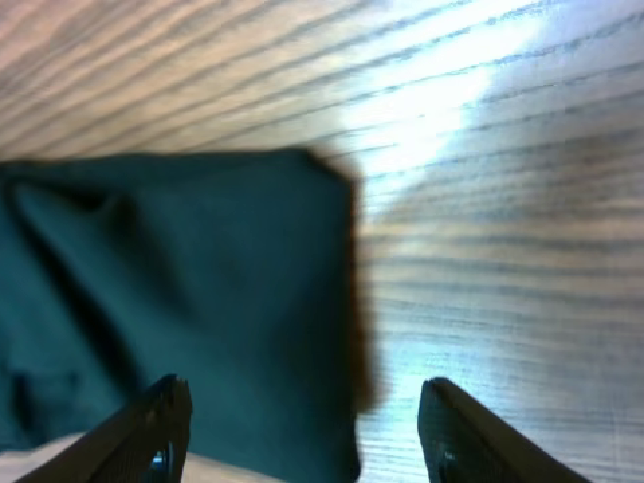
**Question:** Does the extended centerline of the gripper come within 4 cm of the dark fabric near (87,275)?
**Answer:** no

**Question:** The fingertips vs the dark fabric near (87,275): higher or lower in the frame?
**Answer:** lower

